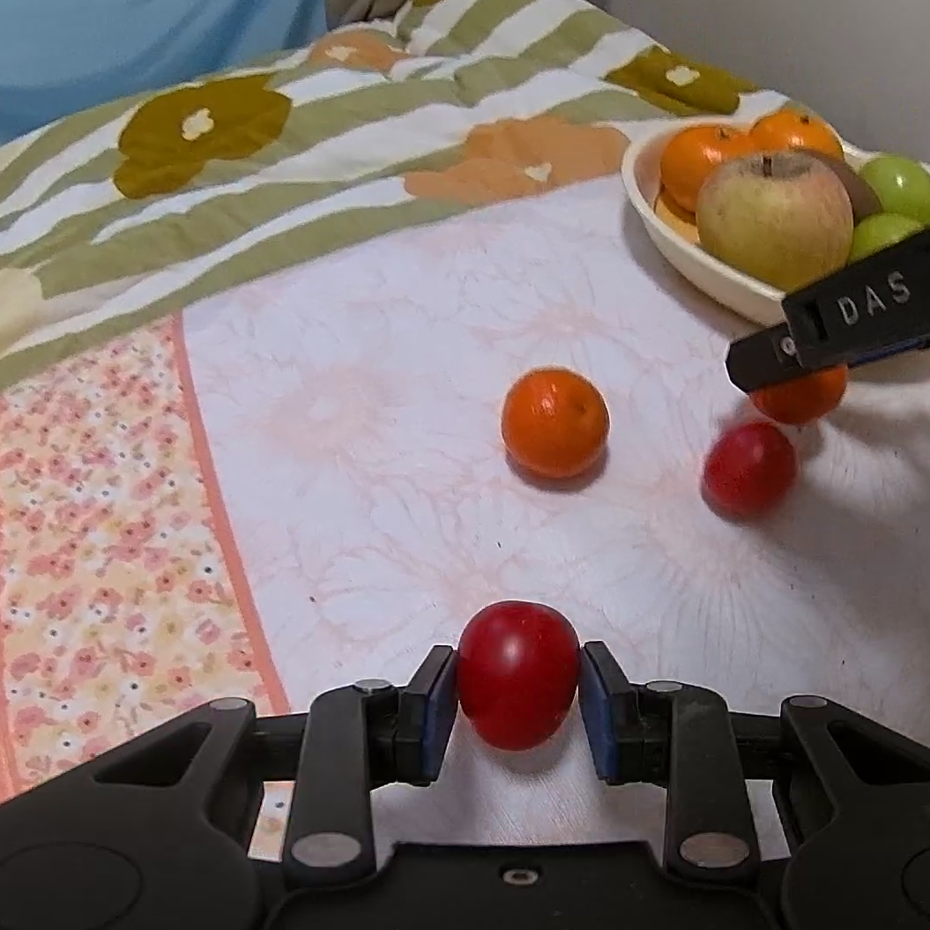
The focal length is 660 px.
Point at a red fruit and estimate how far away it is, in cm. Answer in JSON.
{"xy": [520, 654], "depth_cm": 13.8}
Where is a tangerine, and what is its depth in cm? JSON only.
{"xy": [554, 412], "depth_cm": 21.1}
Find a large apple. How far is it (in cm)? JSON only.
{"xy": [775, 216], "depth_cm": 23.3}
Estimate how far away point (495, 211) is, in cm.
32.7
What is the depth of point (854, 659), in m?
0.195
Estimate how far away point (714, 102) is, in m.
0.761
